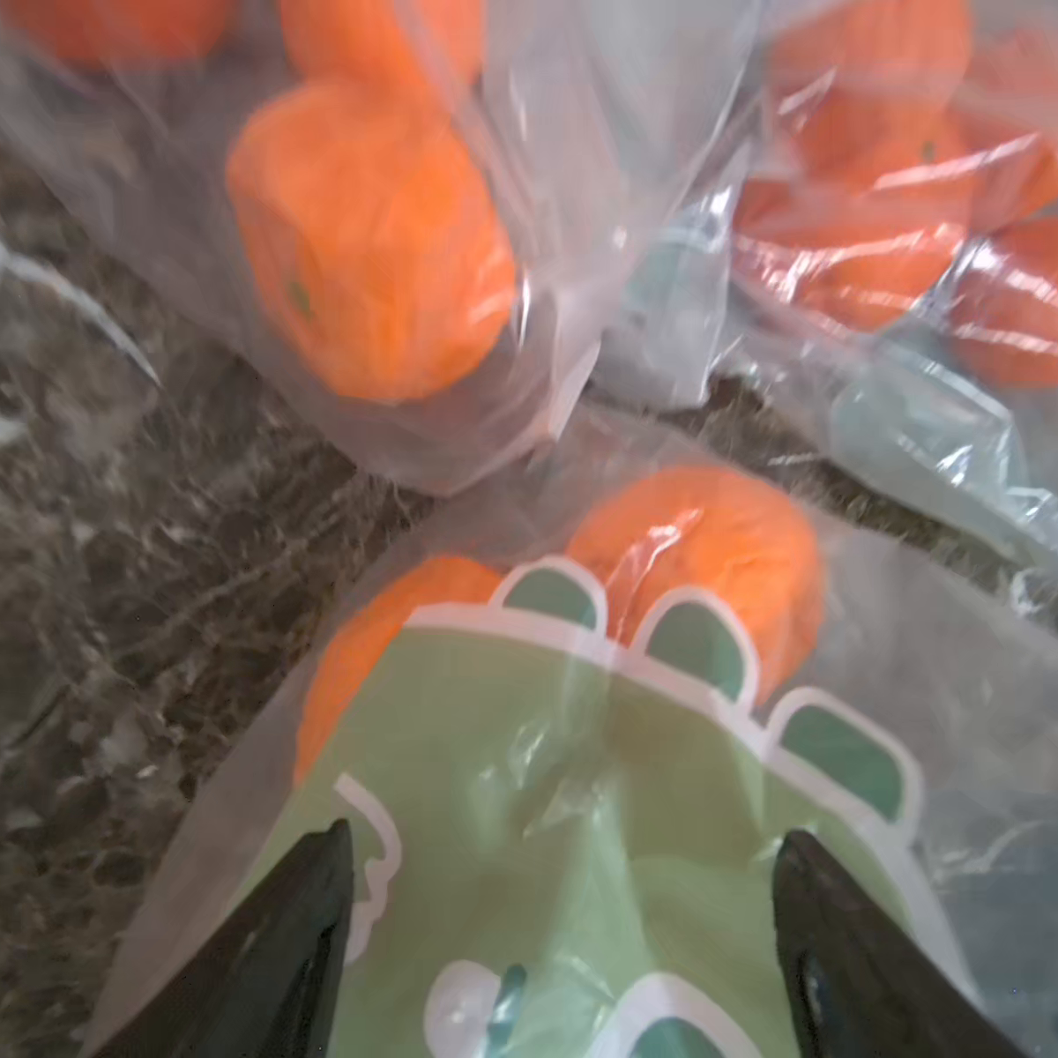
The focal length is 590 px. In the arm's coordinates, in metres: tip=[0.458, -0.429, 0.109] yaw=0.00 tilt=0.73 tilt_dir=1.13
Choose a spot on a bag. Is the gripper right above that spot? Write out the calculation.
Bag: at (390, 185)
Going straight down, the gripper lands at: (451, 761)
Error right in the image ≈ -0.029 m
Error up in the image ≈ 0.122 m
Image right, in the arm's axes = (cos(yaw), sin(yaw)) = (cos(0.00), sin(0.00)) = (1.000, 0.000)
Image up, in the arm's axes = (-sin(yaw), cos(yaw)) = (0.000, 1.000)
Move = error right · image right + error up · image up = -0.029 · (1.000, 0.000) + 0.122 · (0.000, 1.000) = (-0.029, 0.122) m
New position = tip + move = (0.458, -0.429) + (-0.029, 0.122) = (0.429, -0.307) m
Length of the move = √((-0.029)² + 0.122²) = 0.125 m
Lined up (within 0.02 m)? 0.125 ≥ 0.02, so no
